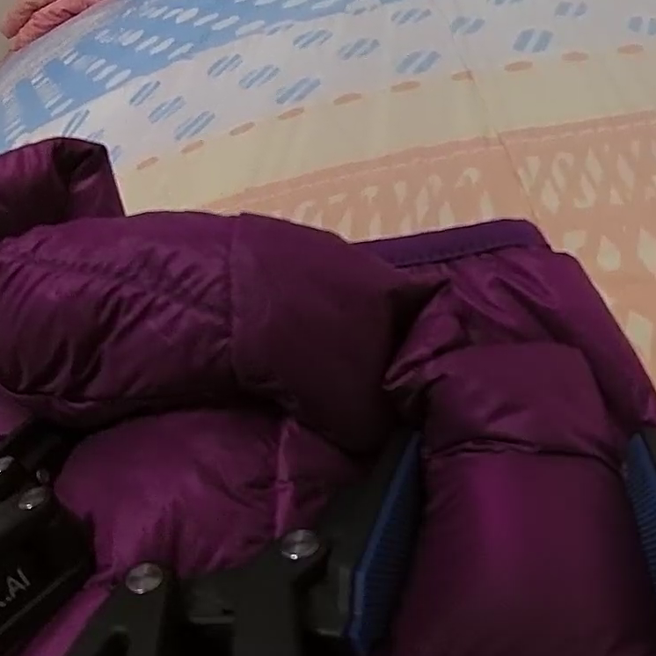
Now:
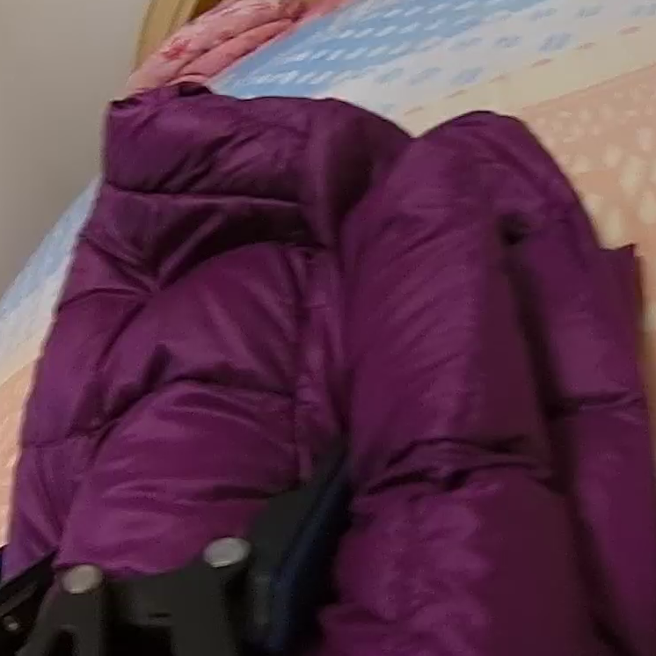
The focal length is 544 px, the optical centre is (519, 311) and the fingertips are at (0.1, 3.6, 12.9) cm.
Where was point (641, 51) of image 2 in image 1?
[652, 85]
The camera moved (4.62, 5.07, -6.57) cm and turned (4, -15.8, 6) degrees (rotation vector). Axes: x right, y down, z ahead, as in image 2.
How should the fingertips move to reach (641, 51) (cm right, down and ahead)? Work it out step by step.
Match in image 1: (652, 85)
Lens distortion: noticeable, but triangulation still works here
With the camera's turn undone = (652, 85) rotated by (-4, 15.8, -6) degrees = (794, 85)
Shift in x = 794 - 641 = 153 px
Pixels from centre = 794 - 519 = 275 px
Depth = (focal length * move right - pixels from centre * move ahead) / shift = (544 * 4.62 - 275 * (-6.57)) / 153 = (2513.28 - (-1806.75)) / 153 = 4320.03 / 153 = 28.2 cm
Right of the camera ≈ 7.0 cm
Down from the camera ≈ -15.0 cm
From the fingertips = (right, down, depth) - fingertips = (7.0, -15.0, 28.2) - (0.1, 3.6, 12.9) = (6.9, -18.6, 15.3) cm
Would the fingertips close on that exact spot? no
